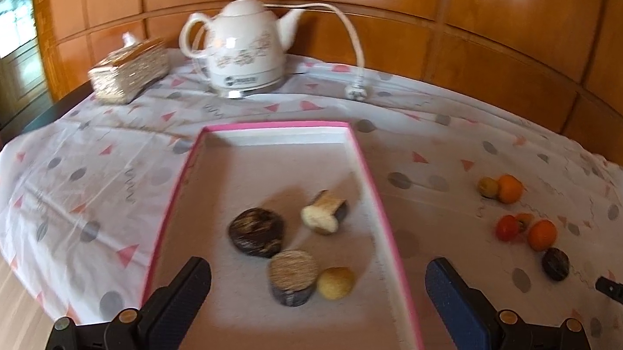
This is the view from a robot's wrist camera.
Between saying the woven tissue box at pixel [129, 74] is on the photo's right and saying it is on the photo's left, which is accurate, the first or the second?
The second.
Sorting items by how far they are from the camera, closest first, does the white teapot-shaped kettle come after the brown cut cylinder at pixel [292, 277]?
Yes.
